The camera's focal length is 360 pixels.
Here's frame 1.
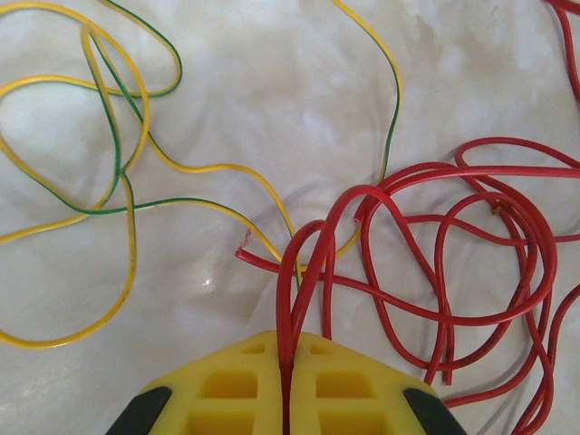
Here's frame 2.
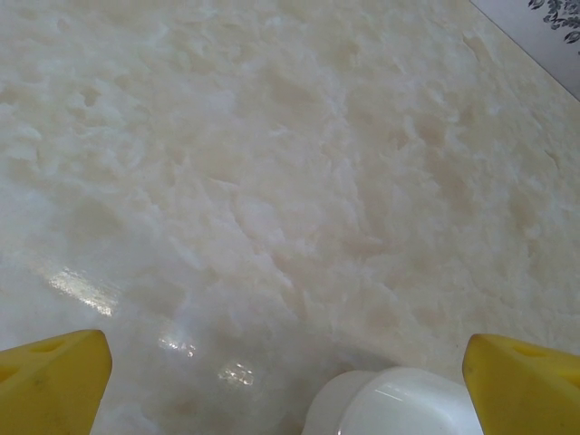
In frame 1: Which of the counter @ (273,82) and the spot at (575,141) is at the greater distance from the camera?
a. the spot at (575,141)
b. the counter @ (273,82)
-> a
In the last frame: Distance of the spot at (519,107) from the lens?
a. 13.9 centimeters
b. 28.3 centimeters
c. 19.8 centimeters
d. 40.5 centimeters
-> d
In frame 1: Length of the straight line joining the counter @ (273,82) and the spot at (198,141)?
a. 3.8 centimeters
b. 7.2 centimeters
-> a
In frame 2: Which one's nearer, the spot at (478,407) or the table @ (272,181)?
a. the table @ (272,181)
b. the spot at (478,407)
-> b
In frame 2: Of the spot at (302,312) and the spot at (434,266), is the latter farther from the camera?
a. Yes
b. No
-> a
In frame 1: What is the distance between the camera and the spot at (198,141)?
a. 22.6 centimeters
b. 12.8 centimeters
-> b
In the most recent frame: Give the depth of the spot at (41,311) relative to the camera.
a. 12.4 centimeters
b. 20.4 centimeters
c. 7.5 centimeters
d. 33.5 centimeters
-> b
